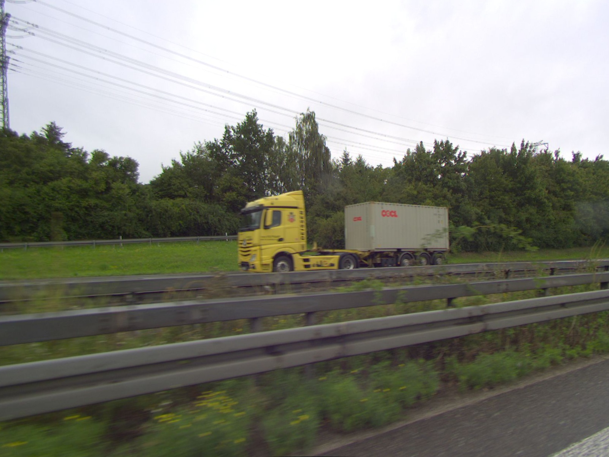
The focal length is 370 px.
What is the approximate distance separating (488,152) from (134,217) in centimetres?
4501

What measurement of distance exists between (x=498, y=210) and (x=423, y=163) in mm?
9736

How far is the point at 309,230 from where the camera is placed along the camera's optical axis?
18.0 meters

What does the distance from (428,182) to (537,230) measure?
16798mm

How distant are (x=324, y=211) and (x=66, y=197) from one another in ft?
96.1

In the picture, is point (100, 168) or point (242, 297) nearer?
point (242, 297)

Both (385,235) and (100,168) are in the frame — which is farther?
(100,168)

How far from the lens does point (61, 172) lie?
36999 mm

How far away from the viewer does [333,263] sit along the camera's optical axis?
18739 mm

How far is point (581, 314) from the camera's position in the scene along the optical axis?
18.8 feet

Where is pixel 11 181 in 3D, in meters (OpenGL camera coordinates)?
(-27.23, 4.17, -35.44)

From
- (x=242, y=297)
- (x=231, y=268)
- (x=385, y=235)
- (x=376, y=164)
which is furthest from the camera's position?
(x=376, y=164)

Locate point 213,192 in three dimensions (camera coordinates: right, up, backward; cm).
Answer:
(-1149, 436, -4753)

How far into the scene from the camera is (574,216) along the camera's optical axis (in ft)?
165

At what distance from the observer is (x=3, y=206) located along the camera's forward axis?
105 feet

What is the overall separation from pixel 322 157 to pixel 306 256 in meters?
38.5

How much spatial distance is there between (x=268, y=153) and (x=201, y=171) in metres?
9.91

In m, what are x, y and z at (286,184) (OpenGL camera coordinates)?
(-2.48, 6.05, -53.26)

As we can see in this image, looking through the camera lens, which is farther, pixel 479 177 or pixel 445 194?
pixel 479 177

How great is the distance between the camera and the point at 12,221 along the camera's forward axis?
1318 inches

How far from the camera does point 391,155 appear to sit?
46.4 metres

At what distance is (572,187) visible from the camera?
52186 mm

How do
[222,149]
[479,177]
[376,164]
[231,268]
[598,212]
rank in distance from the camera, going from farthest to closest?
[376,164], [598,212], [222,149], [479,177], [231,268]
